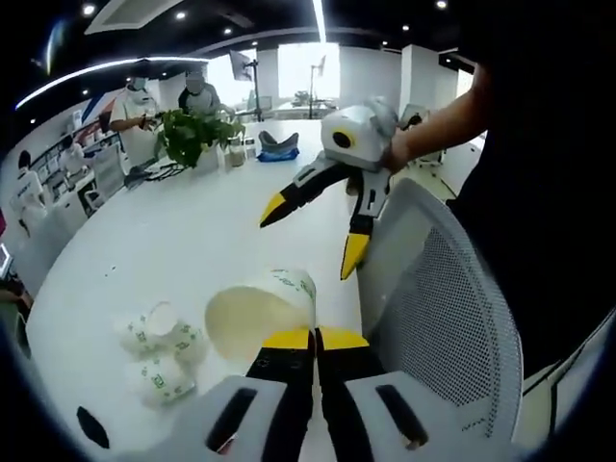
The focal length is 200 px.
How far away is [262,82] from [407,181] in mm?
5615

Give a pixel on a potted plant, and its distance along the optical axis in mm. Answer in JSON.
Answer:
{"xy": [192, 140], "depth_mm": 613}

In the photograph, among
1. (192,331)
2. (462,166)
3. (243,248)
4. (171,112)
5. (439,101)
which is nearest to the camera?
(192,331)

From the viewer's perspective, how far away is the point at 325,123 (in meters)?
0.206

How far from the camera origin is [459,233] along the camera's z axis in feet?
0.707

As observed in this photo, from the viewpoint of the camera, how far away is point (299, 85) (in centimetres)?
427.5

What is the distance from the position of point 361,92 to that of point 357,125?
5.642m

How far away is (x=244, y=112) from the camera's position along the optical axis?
6.030 feet

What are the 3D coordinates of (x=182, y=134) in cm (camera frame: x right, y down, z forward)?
(-47.6, -35.5, 57.2)

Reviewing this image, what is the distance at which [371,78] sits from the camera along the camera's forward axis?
410.4 cm

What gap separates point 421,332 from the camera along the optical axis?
0.240m

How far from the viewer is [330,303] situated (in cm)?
31.5

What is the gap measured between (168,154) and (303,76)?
16.607 feet

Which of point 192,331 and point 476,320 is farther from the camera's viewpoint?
point 192,331

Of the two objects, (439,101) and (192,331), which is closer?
(192,331)

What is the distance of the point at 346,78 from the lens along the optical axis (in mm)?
4215

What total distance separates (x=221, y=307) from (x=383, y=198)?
7.63 inches

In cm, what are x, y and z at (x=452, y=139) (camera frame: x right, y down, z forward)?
(22.9, -15.0, 24.9)
